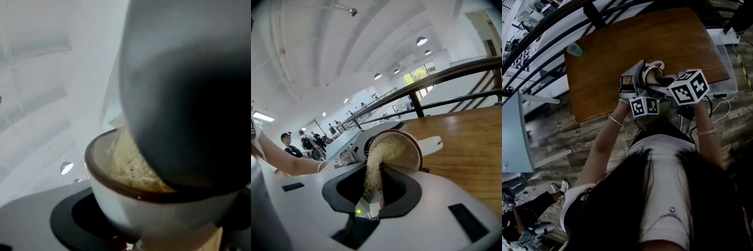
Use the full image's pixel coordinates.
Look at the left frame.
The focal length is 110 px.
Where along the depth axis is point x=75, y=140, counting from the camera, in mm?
4701 mm
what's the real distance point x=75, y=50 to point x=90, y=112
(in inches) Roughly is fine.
61 in
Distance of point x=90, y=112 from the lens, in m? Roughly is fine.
3.07 m
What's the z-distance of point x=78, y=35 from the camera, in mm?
2000 mm
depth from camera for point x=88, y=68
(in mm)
2255 mm
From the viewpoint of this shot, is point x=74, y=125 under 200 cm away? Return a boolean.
false
